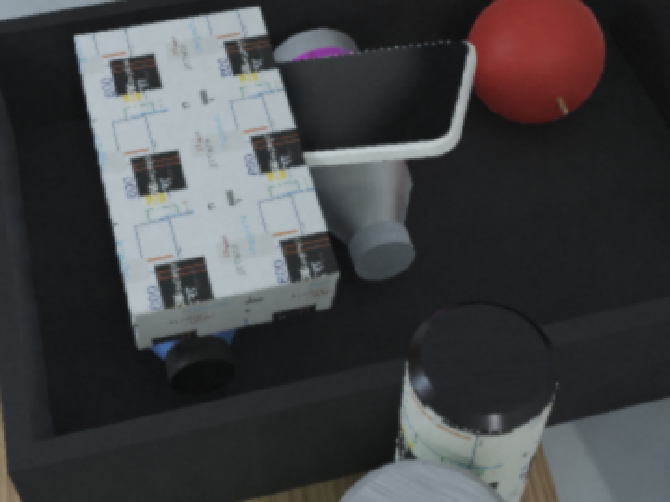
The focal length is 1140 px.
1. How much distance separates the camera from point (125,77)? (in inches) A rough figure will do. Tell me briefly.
Measured from the camera, point (125,77) is 20 inches away.
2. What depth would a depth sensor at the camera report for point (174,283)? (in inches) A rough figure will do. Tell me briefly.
From the lens, point (174,283) is about 19 inches away.
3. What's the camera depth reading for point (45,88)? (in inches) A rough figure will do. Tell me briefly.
The range from the camera to point (45,88) is 24 inches.
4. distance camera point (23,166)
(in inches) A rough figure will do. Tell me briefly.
Point (23,166) is at a depth of 24 inches.
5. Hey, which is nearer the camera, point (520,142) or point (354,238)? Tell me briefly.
Comparing point (520,142) with point (354,238), the nearer to the camera is point (354,238).
